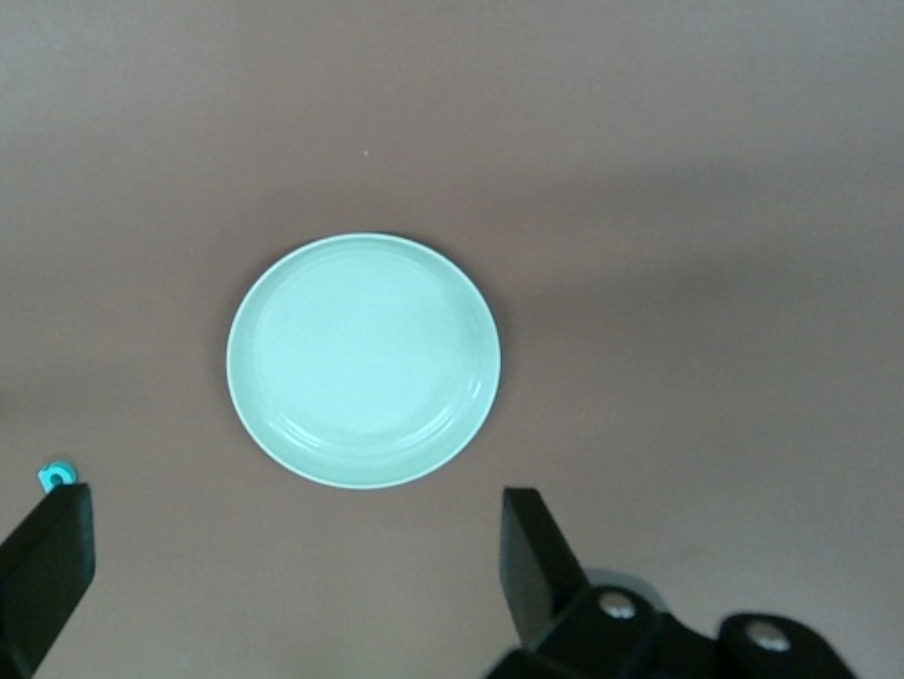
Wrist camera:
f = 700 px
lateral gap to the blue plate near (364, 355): right by 0.025 metres
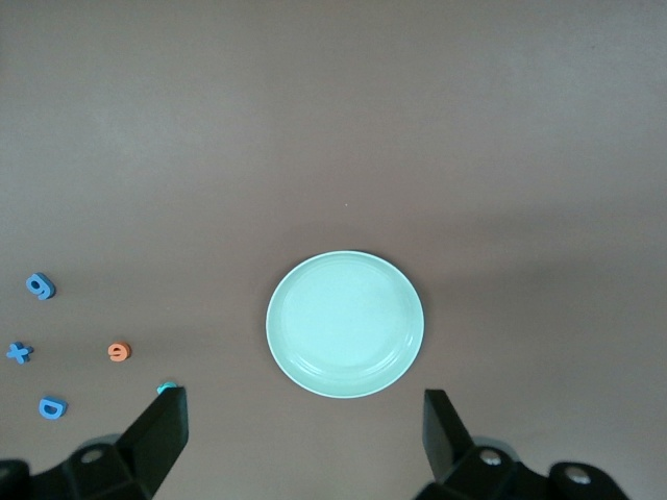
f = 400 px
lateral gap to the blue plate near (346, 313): right by 0.028 metres
